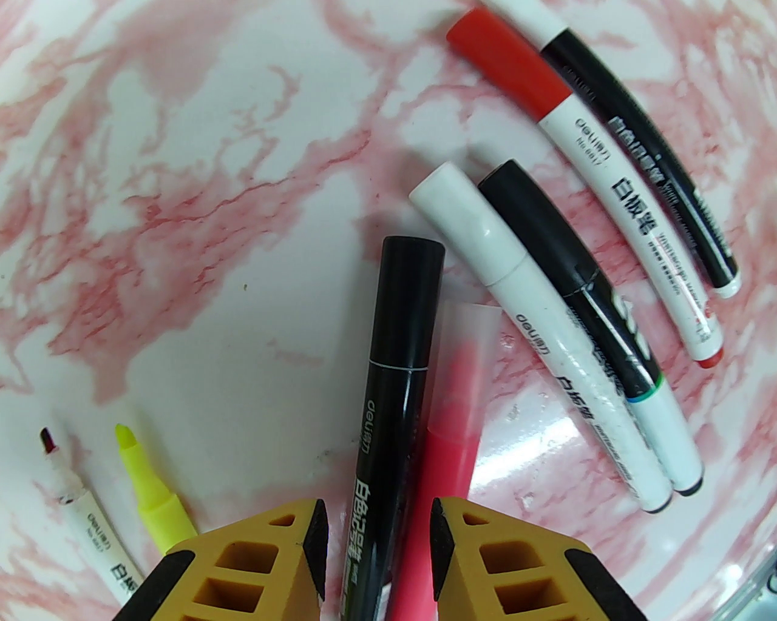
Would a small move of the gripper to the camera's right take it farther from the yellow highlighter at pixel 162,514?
yes
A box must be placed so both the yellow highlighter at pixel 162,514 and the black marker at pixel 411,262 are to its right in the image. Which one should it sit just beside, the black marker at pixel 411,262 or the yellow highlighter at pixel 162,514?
the yellow highlighter
